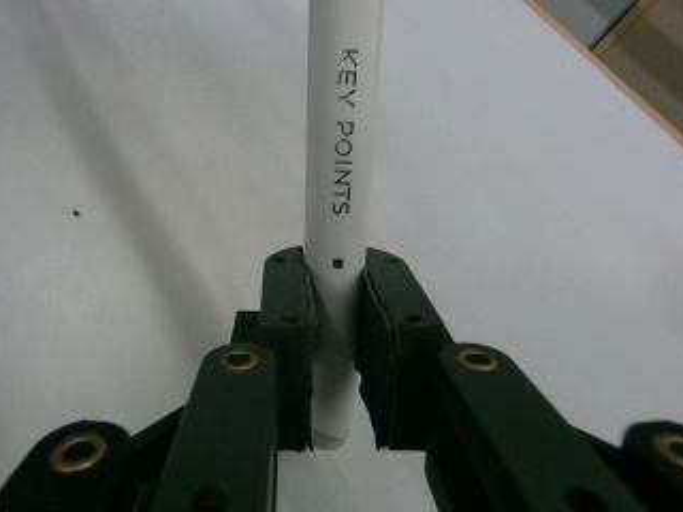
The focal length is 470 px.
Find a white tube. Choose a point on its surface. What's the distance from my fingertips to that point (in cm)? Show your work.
Where the fingertips would meet: at (328, 282), depth ≈ 11.2 cm
White tube: at (346, 173), depth ≈ 7.3 cm
Ahead = object depth − fingertip depth = 7.3 − 11.2 = -3.9 cm
Right of the fingertips ≈ 0.0 cm
Down from the fingertips ≈ -1.9 cm
Distance = √(ahead² + right² + down²) = √((-3.9)² + 0.0² + (-1.9)²) = 4.3 cm
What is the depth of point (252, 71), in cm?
21.1
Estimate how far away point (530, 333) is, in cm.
17.5
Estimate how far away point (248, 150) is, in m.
0.181
